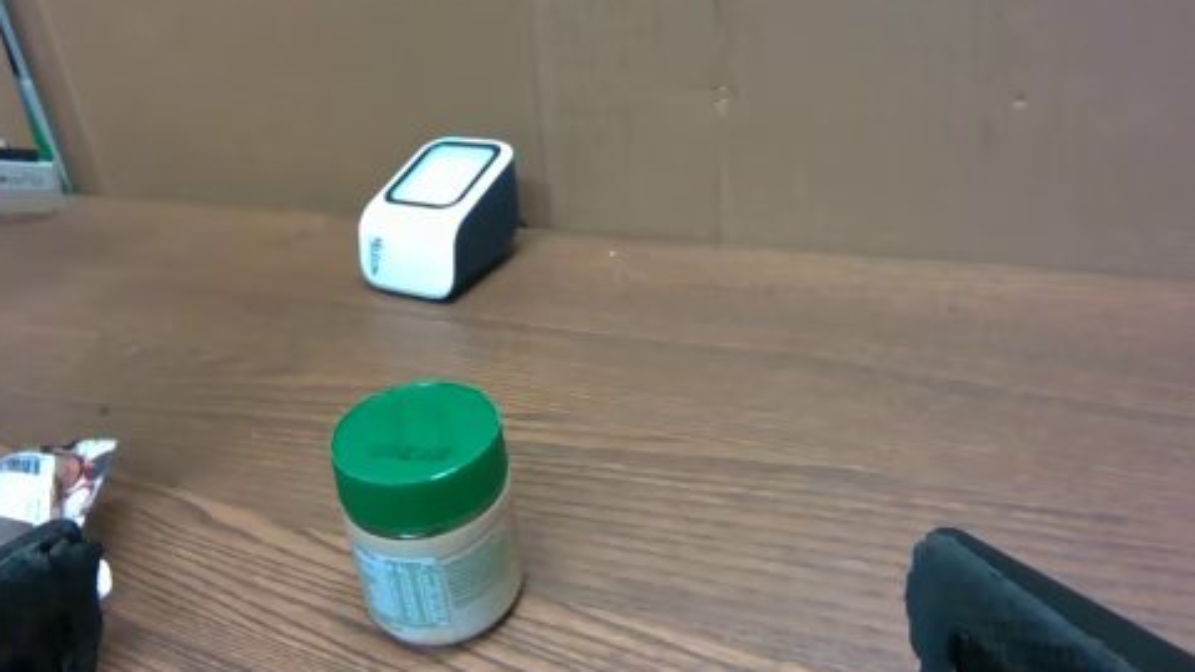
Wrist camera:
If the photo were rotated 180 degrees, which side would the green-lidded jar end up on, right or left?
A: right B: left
A
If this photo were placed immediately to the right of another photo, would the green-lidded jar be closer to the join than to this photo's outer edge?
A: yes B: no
A
